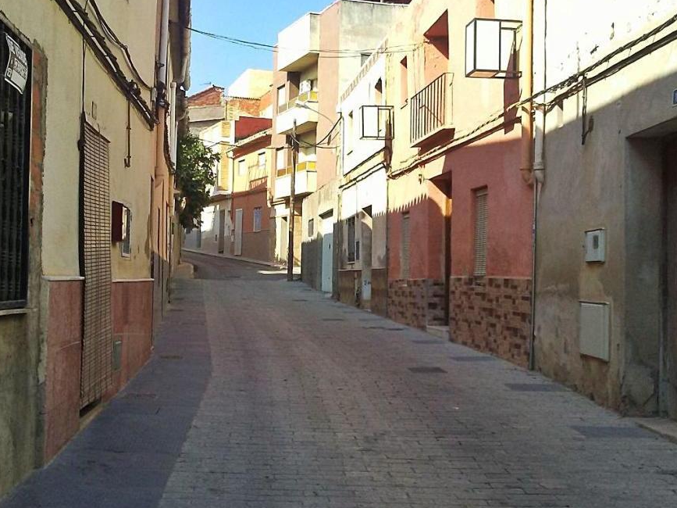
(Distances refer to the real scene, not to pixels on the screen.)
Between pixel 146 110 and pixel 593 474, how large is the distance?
22.4 feet

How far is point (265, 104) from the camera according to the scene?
48.5 m

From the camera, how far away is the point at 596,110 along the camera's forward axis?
867 cm

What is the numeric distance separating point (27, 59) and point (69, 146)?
1132mm

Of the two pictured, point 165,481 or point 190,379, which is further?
point 190,379

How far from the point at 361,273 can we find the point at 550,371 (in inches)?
434

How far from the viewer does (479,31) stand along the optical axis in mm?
10788

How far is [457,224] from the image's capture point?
13723 millimetres

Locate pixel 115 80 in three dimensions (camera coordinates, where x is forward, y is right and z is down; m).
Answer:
(8.05, -2.20, -1.71)

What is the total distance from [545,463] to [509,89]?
21.0 feet

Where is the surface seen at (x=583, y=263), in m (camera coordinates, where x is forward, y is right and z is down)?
(8.88, 2.62, 0.10)

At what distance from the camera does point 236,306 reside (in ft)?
65.9

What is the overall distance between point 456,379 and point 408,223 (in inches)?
290

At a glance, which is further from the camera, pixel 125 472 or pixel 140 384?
pixel 140 384

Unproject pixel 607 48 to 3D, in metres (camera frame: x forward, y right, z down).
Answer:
(8.43, 2.73, -2.08)

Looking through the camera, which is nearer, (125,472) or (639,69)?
(125,472)

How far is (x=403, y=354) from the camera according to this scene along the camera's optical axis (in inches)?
478

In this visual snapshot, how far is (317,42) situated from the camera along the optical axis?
31.9 m

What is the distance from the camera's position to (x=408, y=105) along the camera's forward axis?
54.0 feet

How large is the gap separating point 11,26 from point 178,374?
557 cm

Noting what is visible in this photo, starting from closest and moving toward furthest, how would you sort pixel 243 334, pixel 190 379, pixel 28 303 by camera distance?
pixel 28 303
pixel 190 379
pixel 243 334

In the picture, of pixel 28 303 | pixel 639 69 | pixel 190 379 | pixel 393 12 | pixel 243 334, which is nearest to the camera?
pixel 28 303

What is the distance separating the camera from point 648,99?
24.8 feet
